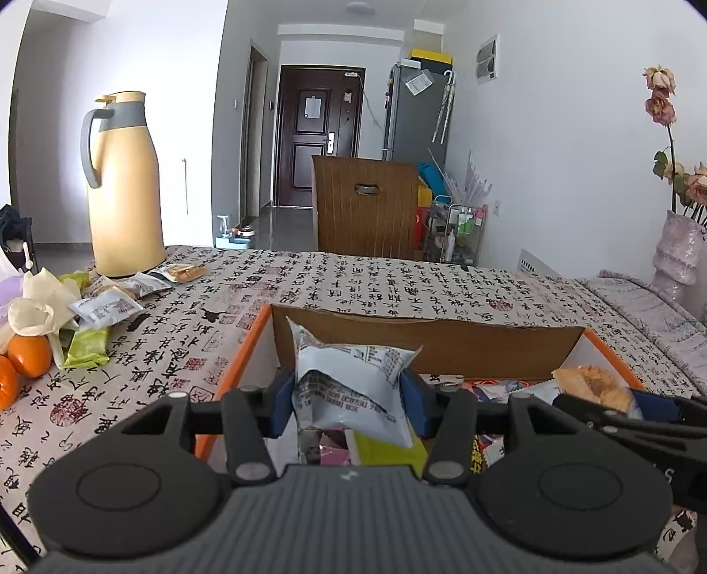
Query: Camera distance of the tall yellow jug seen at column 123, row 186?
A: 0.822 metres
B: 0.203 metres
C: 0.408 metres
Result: C: 0.408 metres
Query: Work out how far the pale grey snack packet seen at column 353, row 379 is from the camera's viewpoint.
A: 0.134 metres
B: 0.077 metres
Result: A: 0.134 metres
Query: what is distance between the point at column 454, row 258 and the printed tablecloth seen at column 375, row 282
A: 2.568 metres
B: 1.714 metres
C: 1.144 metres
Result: B: 1.714 metres
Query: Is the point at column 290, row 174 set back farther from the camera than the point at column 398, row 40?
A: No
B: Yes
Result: B: Yes
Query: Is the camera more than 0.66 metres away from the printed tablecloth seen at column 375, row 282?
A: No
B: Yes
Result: A: No
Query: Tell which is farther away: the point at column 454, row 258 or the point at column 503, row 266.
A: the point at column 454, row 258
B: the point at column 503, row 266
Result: A: the point at column 454, row 258
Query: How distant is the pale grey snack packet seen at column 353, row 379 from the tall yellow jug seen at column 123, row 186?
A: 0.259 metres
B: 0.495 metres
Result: B: 0.495 metres
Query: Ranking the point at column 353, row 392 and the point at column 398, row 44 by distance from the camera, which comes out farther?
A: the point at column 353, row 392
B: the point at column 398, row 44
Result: B: the point at column 398, row 44
